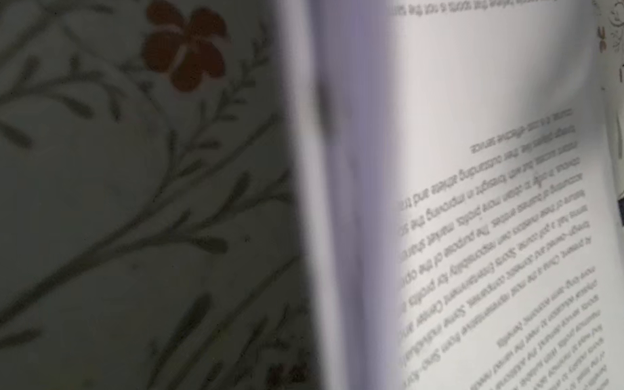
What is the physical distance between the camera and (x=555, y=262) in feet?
0.518

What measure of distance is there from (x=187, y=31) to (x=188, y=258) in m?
0.034

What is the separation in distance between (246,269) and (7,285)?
1.33 inches

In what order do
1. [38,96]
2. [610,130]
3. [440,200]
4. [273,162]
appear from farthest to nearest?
1. [610,130]
2. [440,200]
3. [273,162]
4. [38,96]

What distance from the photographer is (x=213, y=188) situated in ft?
0.260

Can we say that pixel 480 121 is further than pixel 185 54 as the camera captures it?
Yes

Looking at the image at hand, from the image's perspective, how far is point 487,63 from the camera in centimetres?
13.0

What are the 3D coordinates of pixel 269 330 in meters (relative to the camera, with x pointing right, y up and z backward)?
(-0.007, -0.023, -0.086)

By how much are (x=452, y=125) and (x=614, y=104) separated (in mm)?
169

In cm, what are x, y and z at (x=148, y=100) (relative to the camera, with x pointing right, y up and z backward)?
(-2.4, 1.3, -7.2)

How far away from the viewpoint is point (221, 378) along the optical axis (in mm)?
80

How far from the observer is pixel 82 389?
0.067 meters

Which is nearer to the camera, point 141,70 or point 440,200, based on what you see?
point 141,70

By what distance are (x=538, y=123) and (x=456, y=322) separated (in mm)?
76

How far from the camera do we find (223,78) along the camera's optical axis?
0.080 metres

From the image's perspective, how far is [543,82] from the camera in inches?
6.12

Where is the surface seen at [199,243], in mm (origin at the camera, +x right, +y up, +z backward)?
(-18, -7, -78)

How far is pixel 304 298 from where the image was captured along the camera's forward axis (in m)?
0.092

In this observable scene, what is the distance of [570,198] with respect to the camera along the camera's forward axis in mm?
166

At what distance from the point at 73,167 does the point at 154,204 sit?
12 mm

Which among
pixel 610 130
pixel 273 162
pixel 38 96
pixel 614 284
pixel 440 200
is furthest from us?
pixel 610 130

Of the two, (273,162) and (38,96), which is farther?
(273,162)
